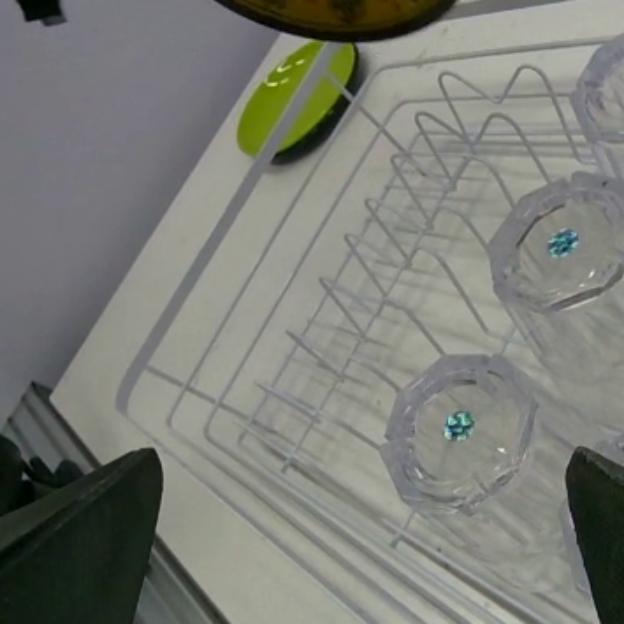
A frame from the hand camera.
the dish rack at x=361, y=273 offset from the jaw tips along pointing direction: 0.306 metres
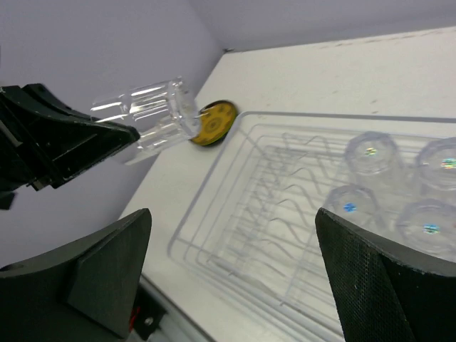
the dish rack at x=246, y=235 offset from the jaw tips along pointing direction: 0.174 metres
